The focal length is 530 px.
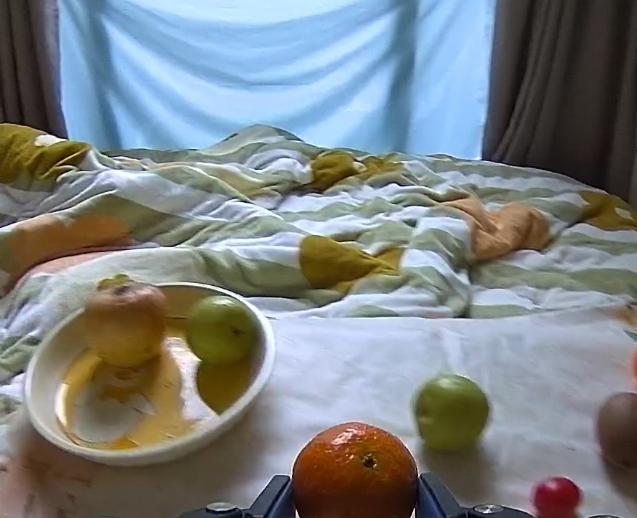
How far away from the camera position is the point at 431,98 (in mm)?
1556

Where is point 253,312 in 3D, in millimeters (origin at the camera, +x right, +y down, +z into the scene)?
(-52, 42, 418)

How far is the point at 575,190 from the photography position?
1197 mm

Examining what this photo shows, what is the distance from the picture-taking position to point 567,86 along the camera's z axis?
1.345 metres

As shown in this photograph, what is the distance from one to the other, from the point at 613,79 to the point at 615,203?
0.419 meters

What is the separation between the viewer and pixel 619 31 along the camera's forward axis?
1.222 metres

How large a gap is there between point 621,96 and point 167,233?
1218mm

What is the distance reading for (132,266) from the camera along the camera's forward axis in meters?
0.824

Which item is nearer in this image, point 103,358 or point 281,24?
point 103,358

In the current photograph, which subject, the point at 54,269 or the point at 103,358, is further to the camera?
the point at 54,269

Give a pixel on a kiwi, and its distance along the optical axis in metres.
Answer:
(629, 428), 0.305 metres

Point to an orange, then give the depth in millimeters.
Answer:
[354, 483], 124 millimeters

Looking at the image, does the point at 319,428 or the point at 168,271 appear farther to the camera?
the point at 168,271

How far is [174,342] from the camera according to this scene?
0.430 meters

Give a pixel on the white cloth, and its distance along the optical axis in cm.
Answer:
[536, 360], 41.7 cm

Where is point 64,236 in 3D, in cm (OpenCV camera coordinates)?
(-46.0, -5.7, 89.9)

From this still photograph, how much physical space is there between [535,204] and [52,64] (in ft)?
4.294

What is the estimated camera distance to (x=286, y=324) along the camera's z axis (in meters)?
0.464

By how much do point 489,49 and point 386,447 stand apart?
157.0cm

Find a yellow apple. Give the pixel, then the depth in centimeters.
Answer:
[125,322], 37.4 centimeters

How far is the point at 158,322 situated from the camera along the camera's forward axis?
1.283ft
